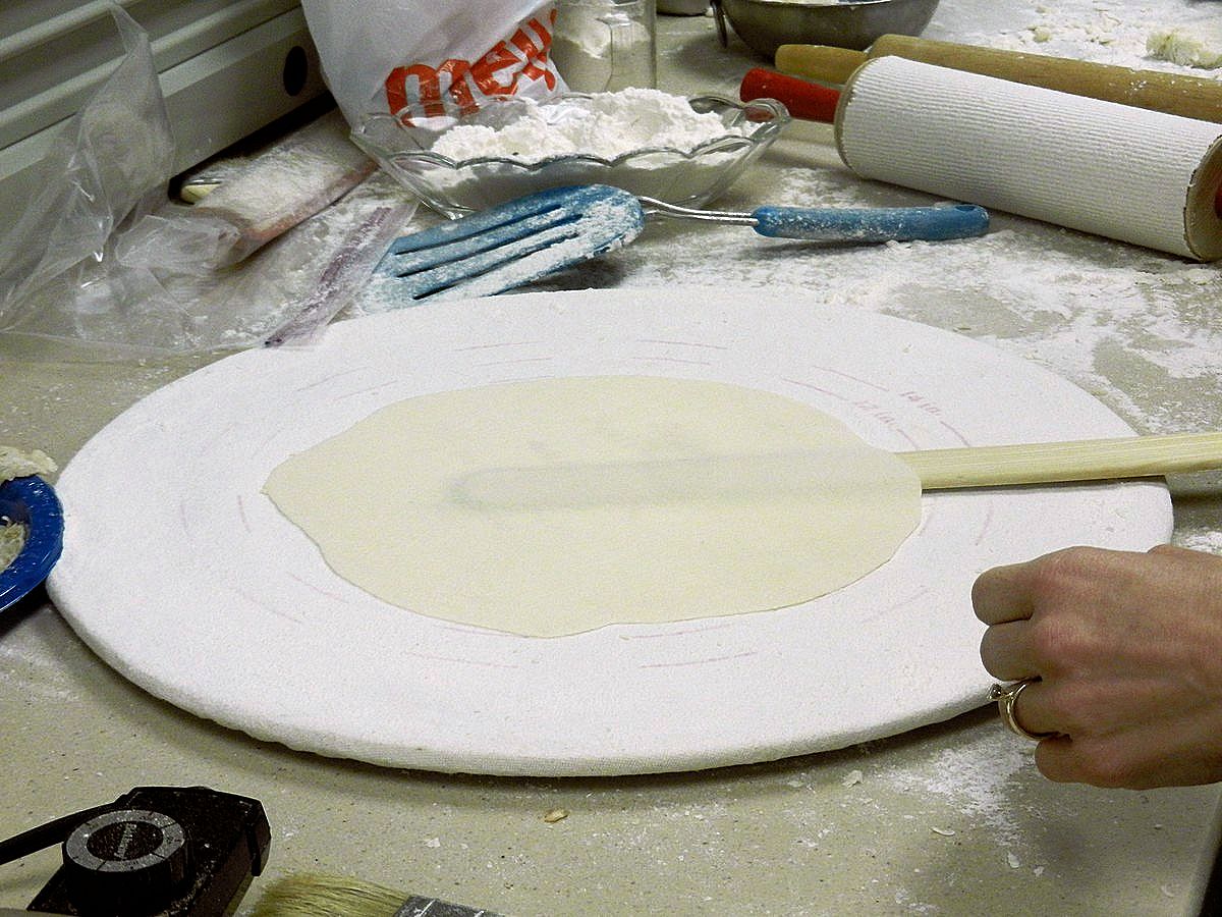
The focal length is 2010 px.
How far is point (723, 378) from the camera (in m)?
1.026
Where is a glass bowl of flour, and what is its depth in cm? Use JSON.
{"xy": [575, 147], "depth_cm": 125.5}
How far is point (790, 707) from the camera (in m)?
0.818
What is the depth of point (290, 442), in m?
0.983
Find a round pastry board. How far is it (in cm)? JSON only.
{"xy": [588, 691], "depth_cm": 82.8}
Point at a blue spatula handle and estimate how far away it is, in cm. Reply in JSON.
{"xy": [872, 224], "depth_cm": 119.8}
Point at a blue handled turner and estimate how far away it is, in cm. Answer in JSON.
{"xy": [609, 228], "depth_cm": 116.4}
